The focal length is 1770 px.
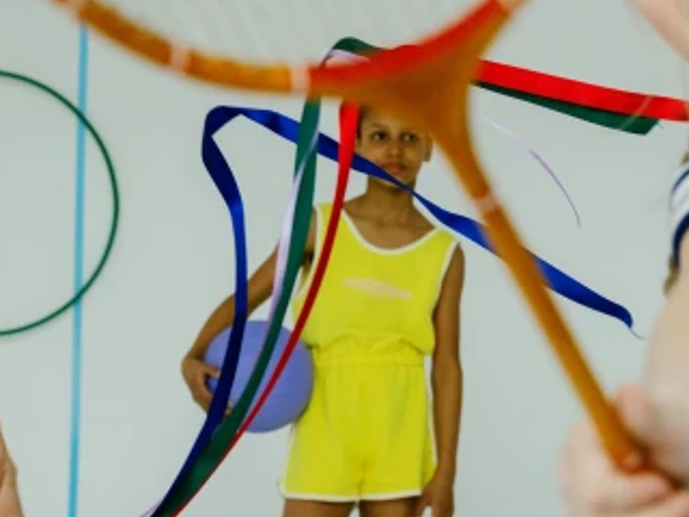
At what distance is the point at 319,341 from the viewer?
2953 mm

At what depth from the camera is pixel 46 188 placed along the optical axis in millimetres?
3672

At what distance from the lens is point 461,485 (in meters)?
3.57

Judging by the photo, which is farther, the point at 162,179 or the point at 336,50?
the point at 162,179

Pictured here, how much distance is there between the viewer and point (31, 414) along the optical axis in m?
3.69

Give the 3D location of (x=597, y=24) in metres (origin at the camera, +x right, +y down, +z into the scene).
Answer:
(0.52, -0.48, 3.69)

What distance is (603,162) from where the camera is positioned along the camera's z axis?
12.1ft

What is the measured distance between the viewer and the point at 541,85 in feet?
6.66

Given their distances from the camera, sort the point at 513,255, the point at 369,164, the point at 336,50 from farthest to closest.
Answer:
the point at 369,164 → the point at 336,50 → the point at 513,255

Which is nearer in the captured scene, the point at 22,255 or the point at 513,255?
the point at 513,255

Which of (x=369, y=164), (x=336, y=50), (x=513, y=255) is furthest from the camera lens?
(x=369, y=164)

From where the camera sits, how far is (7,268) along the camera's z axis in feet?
12.0

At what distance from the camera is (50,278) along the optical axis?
12.1 feet

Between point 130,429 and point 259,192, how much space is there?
0.56 meters

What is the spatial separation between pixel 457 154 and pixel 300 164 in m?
0.99

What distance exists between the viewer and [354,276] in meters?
2.96

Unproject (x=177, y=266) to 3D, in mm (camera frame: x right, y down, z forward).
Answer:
(-349, 16, 3687)

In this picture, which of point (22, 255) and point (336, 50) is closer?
point (336, 50)

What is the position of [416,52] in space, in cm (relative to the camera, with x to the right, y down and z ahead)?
(4, -10, 90)

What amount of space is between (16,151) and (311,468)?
1151 mm

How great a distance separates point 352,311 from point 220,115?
37.6 inches

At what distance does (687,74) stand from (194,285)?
236 centimetres

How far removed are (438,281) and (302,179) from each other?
3.63 ft
